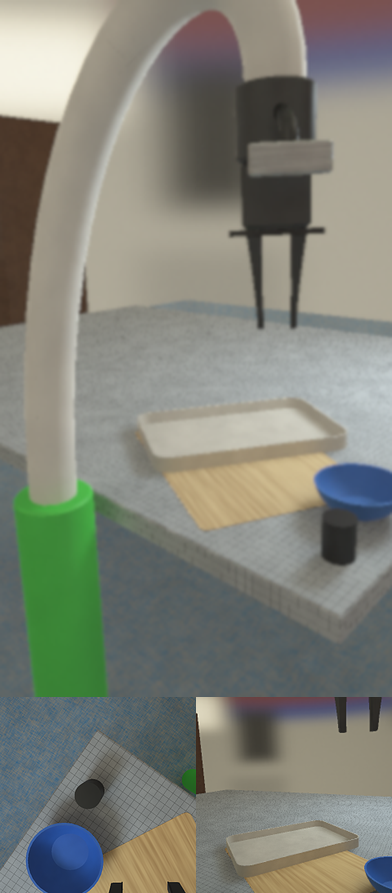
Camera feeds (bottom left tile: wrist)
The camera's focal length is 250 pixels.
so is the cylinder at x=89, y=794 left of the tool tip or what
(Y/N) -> Y
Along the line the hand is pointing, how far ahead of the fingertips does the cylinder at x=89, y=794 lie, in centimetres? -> 18.6 cm
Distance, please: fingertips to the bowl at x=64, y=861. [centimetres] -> 25.9 cm
